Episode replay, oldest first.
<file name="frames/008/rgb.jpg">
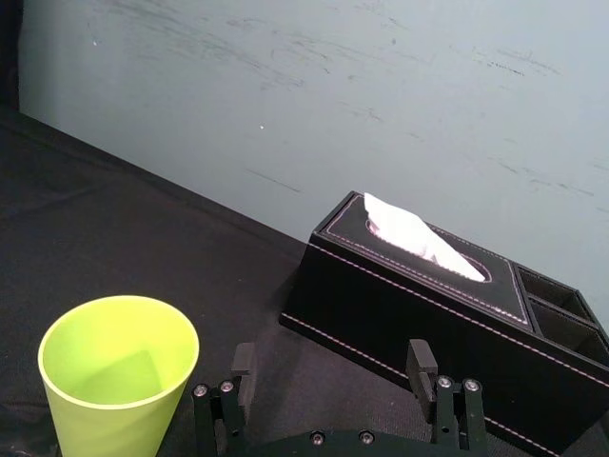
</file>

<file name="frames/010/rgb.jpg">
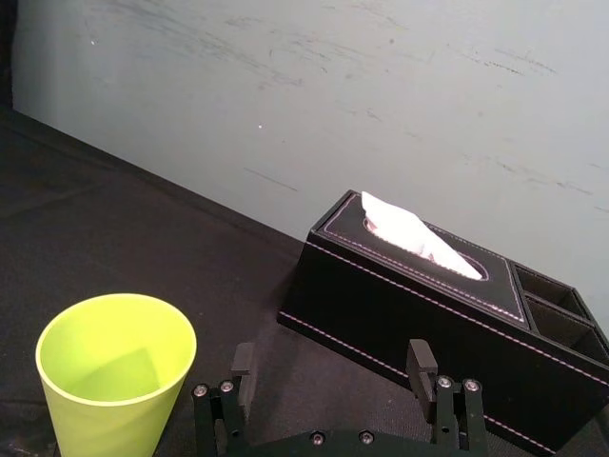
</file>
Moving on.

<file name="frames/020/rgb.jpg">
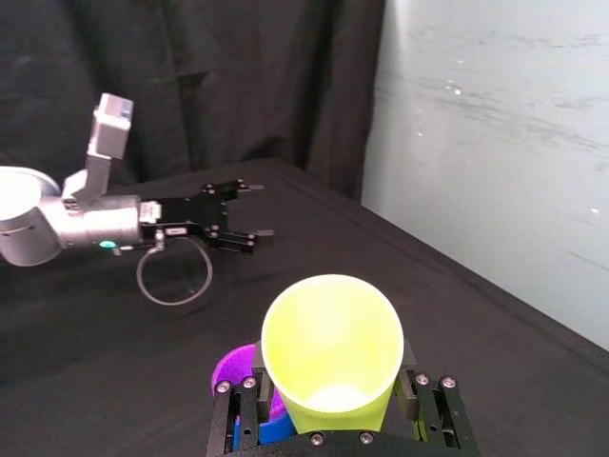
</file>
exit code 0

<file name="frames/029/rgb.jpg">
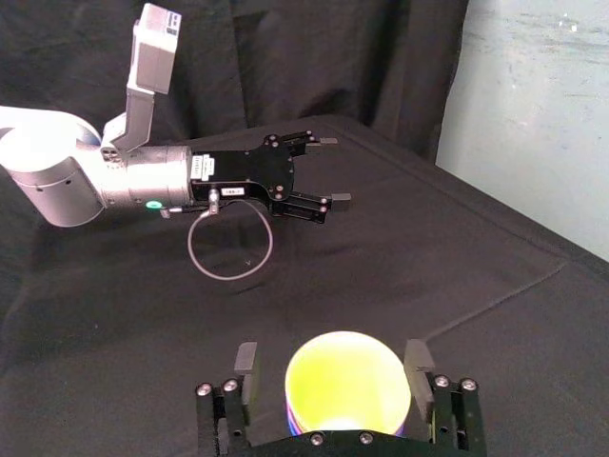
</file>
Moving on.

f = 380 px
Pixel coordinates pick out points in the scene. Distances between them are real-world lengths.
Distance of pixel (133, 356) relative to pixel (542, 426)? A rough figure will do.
Around 338 mm.
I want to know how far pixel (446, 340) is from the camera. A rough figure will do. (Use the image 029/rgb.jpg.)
Around 339 mm.
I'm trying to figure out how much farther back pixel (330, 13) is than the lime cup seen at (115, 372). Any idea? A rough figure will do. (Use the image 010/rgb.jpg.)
Around 391 mm.
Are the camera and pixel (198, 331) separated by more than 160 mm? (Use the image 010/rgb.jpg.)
Yes.
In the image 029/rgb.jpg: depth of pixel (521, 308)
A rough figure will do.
Around 365 mm.
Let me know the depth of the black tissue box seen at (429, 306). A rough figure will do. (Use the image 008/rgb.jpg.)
Around 271 mm.
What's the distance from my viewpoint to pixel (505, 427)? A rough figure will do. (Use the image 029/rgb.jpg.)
Around 274 mm.
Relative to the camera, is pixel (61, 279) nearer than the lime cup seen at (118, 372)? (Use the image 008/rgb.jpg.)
No.
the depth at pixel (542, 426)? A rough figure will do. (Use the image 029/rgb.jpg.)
Around 274 mm.
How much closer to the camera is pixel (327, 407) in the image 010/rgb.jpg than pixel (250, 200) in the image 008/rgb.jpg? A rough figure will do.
494 mm.
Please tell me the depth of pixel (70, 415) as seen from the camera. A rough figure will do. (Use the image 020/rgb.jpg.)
Around 350 mm.
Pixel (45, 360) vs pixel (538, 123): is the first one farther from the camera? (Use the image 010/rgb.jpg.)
No.
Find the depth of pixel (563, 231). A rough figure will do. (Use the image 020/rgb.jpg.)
Around 668 mm.
